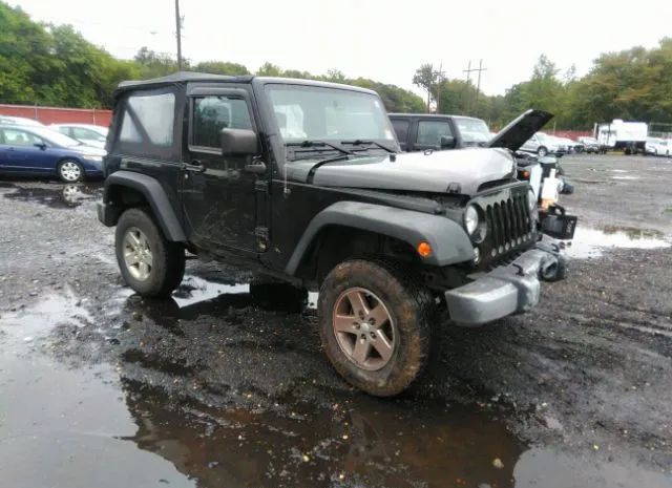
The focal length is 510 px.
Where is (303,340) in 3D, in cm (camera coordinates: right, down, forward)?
(-26, 80, 422)

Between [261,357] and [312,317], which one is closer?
[261,357]

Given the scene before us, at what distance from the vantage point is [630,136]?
4259 cm

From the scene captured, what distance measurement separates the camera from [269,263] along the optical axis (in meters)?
3.94

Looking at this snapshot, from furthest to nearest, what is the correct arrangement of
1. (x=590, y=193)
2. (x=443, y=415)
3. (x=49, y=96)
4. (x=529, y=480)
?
1. (x=49, y=96)
2. (x=590, y=193)
3. (x=443, y=415)
4. (x=529, y=480)

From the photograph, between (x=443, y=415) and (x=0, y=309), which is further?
(x=0, y=309)

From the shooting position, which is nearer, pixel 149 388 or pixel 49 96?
pixel 149 388

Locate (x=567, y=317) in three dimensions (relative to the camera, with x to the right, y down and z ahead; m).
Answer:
(2.15, 0.68, 4.75)

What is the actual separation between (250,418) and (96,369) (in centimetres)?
134

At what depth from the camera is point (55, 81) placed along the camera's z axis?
145 feet

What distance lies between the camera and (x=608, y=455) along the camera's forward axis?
2.82 meters

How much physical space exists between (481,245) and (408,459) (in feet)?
4.43

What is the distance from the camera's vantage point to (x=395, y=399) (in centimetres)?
334

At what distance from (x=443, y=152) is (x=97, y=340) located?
10.4 ft

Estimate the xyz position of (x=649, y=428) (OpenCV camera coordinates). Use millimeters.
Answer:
(1878, 1107, 3064)

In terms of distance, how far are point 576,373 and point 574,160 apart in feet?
103

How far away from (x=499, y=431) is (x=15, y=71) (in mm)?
47972

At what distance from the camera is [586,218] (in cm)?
991

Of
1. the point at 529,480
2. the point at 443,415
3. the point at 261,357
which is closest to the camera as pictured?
the point at 529,480

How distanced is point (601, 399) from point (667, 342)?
1307 millimetres

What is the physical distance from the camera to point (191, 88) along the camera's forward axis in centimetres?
429

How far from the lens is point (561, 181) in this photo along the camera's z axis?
6824 mm

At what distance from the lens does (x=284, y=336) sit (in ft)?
14.1
